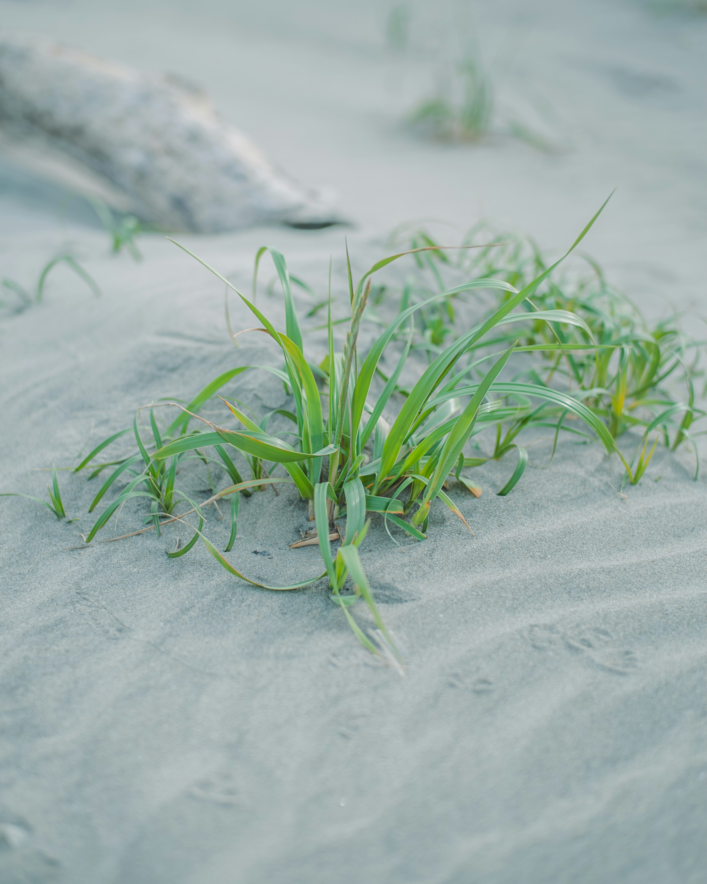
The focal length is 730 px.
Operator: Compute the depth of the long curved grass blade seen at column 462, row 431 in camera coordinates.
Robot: 53.7cm.
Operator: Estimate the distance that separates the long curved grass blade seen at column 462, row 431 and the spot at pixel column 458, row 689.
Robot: 18.0cm.
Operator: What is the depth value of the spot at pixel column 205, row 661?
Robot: 49.2cm.
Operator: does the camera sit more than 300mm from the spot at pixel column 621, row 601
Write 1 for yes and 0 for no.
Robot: 1
